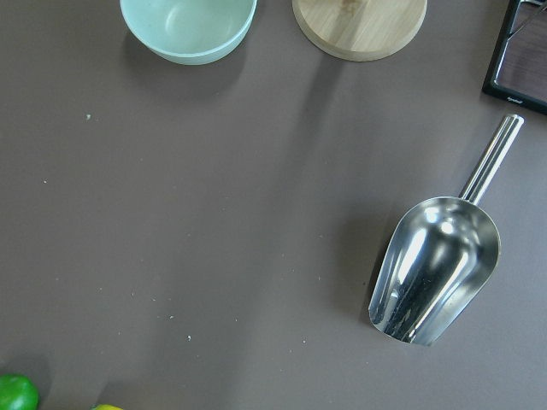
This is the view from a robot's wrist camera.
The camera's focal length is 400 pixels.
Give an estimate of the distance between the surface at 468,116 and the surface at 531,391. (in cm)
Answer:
approximately 28.5 cm
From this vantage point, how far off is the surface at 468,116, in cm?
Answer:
approximately 42.8 cm
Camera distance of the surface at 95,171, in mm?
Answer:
approximately 417 mm
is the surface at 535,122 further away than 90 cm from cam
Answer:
no
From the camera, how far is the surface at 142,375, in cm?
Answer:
approximately 38.6 cm
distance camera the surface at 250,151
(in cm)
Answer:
approximately 42.1 cm
